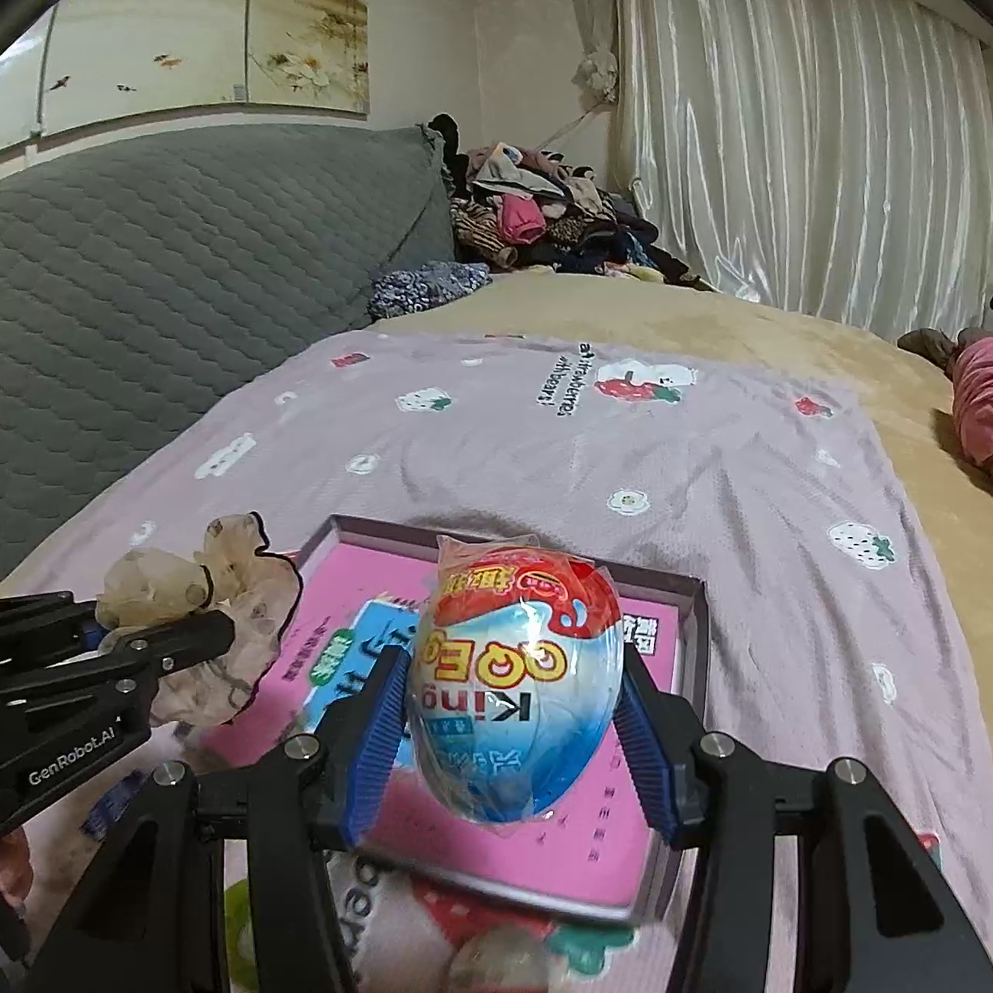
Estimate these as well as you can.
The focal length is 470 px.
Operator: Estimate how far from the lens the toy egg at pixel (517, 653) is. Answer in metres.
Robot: It's about 0.092 metres away.
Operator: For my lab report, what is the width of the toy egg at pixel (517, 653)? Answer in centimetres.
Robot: That'd be about 4.5 centimetres.
